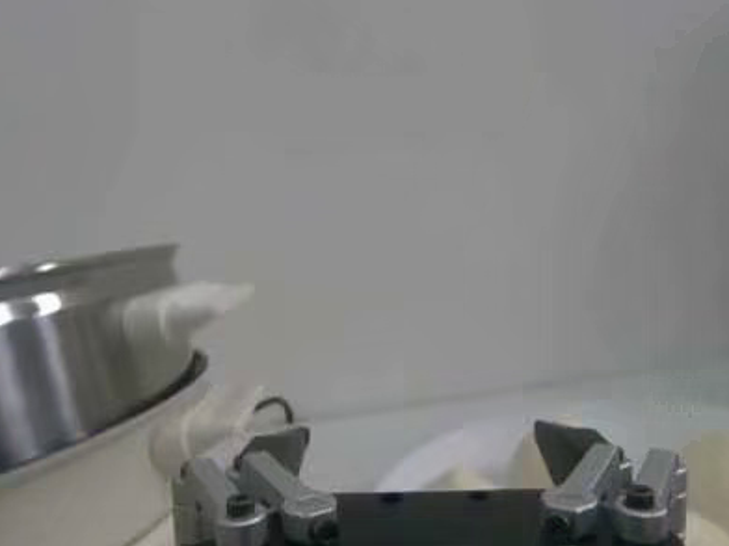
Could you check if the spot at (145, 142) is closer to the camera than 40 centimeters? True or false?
false
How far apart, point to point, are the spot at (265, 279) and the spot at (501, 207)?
The spot at (501, 207) lies at a distance from the spot at (265, 279) of about 26.3 centimeters.
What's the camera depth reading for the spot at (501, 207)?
Looking through the camera, the spot at (501, 207) is about 65.3 centimeters away.
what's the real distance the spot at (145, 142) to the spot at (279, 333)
The direct distance between the spot at (145, 142) and the spot at (279, 333) works out to 23.5 centimeters.
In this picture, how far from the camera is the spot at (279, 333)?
The spot at (279, 333) appears at a camera distance of 66.5 centimeters.
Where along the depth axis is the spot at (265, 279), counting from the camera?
Seen from the camera, the spot at (265, 279) lies at a depth of 65.9 centimeters.
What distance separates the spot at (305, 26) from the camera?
The spot at (305, 26) is at a depth of 62.9 centimeters.
